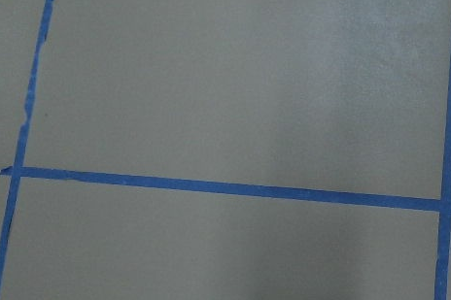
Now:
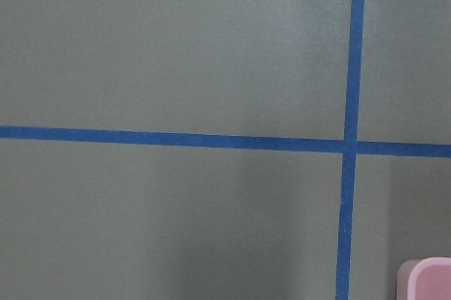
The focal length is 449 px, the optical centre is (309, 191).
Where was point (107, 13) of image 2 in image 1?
[229, 79]
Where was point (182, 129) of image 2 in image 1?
[292, 184]
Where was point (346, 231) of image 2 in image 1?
[442, 284]
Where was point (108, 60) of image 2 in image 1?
[228, 121]
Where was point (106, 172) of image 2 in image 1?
[223, 220]
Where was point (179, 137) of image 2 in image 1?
[289, 191]
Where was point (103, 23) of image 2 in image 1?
[225, 89]
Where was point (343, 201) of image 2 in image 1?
[439, 256]
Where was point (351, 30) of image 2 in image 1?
[448, 99]
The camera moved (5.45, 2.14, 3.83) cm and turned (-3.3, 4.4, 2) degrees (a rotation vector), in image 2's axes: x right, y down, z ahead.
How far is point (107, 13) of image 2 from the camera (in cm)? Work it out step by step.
Same point in image 1: (229, 79)
Lens distortion: small
Corrected for the turn = (229, 79) rotated by (3.3, -4.4, -2) degrees = (187, 52)
Shift in x = 187 - 107 = 80 px
Pixels from centre = 187 - 309 = -122 px
Depth = (focal length * move right - pixels from centre * move ahead) / shift = (449 * 5.45 - (-122) * 3.83) / 80 = (2447.05 - (-467.26)) / 80 = 2914.31 / 80 = 36.4 cm
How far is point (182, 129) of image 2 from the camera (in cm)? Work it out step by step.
Same point in image 1: (292, 184)
Lens distortion: small
Corrected for the turn = (292, 184) rotated by (3.3, -4.4, -2) degrees = (257, 159)
Shift in x = 257 - 182 = 75 px
Pixels from centre = 257 - 309 = -52 px
Depth = (focal length * move right - pixels from centre * move ahead) / shift = (449 * 5.45 - (-52) * 3.83) / 75 = (2447.05 - (-199.16)) / 75 = 2646.21 / 75 = 35.3 cm
